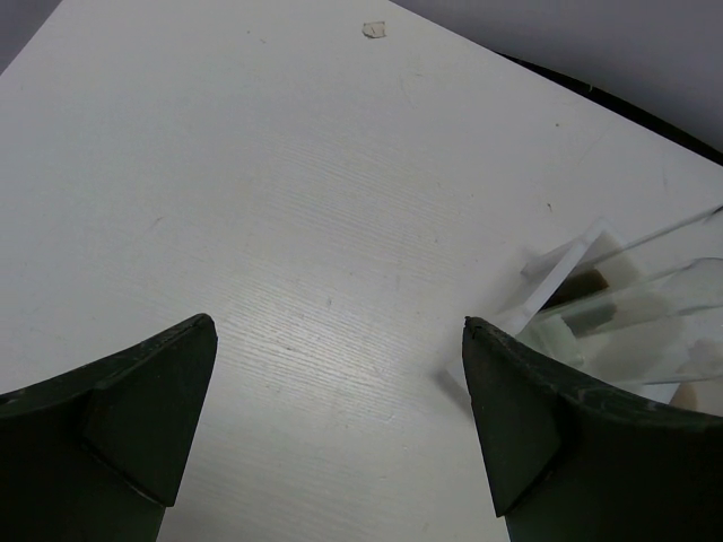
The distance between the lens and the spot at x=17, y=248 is 32.7 cm.
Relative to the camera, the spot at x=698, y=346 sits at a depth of 23.0 cm.
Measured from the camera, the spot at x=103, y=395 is 8.4 cm away.
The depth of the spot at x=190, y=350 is 12.6 cm.
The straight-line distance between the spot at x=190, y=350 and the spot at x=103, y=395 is 4.3 cm.
